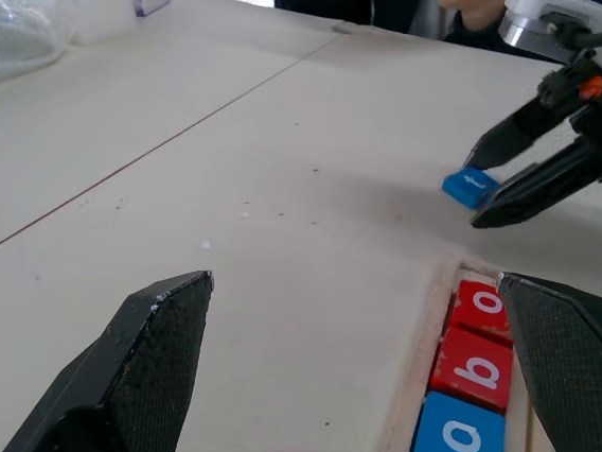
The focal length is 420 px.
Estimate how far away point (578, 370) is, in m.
0.072
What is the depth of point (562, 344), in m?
0.077
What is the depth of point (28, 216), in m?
0.244
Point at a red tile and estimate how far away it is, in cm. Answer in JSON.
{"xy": [472, 371], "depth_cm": 17.8}
